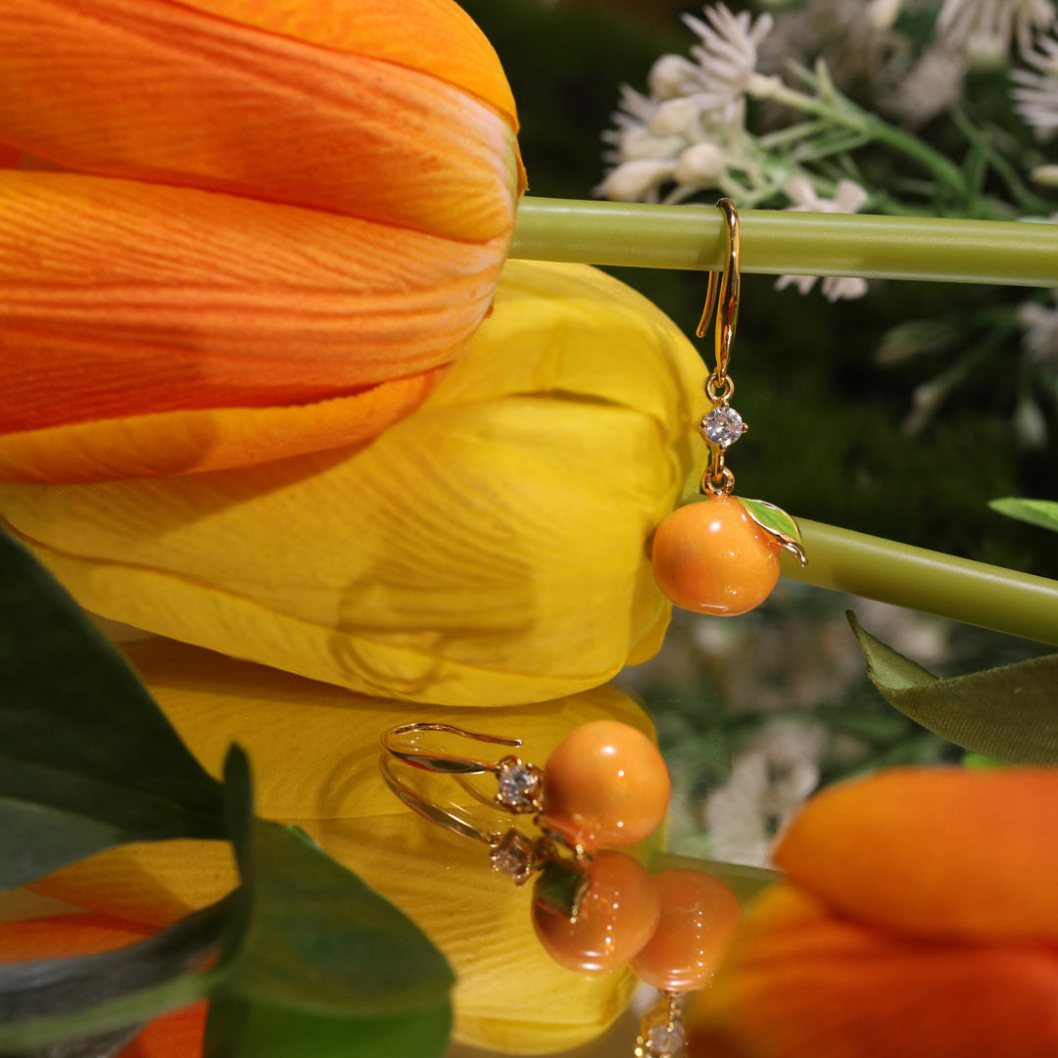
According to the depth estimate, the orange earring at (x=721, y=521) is 147 millimetres from the camera.
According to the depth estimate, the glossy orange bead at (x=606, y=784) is 131 millimetres from the camera.
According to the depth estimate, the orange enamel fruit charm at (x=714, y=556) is 145 millimetres from the camera.
